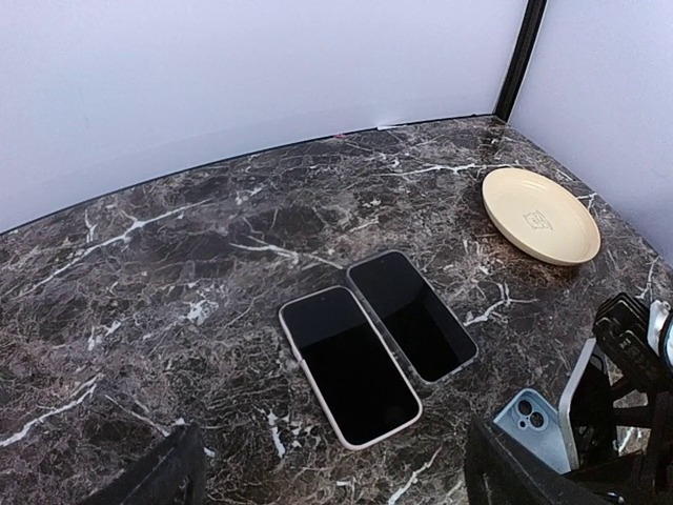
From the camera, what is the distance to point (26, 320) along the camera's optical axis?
302 millimetres

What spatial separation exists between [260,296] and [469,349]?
8.34 inches

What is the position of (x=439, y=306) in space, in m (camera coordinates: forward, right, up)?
(0.349, 0.112, -0.053)

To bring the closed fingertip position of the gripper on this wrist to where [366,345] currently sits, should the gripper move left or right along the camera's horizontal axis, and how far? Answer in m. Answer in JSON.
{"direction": "right", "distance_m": 0.032}

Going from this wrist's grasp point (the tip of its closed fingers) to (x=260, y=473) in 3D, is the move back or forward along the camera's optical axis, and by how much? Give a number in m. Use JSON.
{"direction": "forward", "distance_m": 0.149}

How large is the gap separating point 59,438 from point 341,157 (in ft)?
1.66

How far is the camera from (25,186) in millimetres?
387

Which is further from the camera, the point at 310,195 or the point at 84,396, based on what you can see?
the point at 310,195

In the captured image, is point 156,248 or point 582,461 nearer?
point 582,461

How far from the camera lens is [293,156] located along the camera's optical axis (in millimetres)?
530

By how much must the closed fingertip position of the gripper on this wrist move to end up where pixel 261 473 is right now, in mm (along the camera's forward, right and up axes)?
(149, -54, -117)

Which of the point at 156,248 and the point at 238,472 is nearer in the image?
the point at 238,472

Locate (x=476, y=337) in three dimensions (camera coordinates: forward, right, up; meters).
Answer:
(0.339, 0.151, -0.084)

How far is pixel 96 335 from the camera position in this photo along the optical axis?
1.001ft

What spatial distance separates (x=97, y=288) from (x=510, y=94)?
0.89m

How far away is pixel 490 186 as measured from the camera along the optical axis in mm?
481

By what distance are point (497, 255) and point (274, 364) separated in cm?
30.0

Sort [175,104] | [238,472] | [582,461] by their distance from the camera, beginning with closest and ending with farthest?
[582,461], [238,472], [175,104]

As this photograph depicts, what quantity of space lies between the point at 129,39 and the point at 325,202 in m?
0.33

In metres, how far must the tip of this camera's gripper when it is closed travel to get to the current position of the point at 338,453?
0.20

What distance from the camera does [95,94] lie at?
36.9 centimetres

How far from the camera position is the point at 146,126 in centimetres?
44.0

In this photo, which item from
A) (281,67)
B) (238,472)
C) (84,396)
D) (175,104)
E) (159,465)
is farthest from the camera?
(281,67)

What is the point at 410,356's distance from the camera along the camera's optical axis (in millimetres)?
312

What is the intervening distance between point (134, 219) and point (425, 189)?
0.40m

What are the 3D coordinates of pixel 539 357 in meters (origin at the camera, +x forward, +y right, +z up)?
(0.324, 0.223, -0.108)

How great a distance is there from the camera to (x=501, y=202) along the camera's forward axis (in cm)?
47.7
